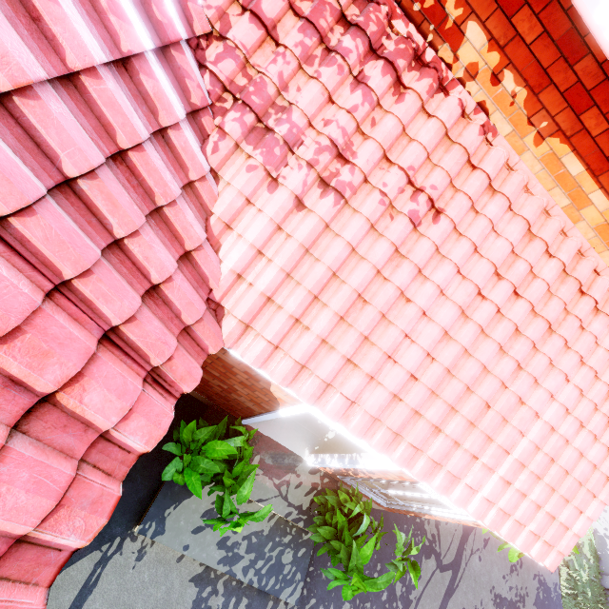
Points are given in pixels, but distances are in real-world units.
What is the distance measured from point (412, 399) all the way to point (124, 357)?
269 centimetres

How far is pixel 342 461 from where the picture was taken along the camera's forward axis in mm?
5160

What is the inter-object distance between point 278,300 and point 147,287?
1106 millimetres

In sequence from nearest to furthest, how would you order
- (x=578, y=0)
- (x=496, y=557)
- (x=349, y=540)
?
(x=578, y=0), (x=349, y=540), (x=496, y=557)

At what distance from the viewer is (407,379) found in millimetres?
3191

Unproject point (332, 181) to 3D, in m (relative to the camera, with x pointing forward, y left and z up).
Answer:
(2.71, -0.25, 1.09)

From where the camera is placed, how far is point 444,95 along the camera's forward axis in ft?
9.23

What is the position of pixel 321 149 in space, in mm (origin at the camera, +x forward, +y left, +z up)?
(2607, -143, 1324)

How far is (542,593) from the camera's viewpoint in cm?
873

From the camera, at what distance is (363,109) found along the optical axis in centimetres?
262

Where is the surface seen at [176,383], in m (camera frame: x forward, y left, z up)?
(2.34, 0.98, -0.61)

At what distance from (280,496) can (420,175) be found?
550 cm

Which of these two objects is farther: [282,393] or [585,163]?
[282,393]

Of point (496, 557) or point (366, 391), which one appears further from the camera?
point (496, 557)

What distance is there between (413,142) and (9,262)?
3.03m

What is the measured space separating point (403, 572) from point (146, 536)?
151 inches

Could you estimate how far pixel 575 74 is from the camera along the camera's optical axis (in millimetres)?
2463

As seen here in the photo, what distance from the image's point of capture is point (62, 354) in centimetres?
160

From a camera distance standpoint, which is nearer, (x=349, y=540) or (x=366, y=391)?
(x=366, y=391)

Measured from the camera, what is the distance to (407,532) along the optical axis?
7008mm

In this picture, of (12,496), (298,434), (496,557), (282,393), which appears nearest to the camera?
(12,496)

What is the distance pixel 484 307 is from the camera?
10.5ft

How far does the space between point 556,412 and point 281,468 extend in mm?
4326
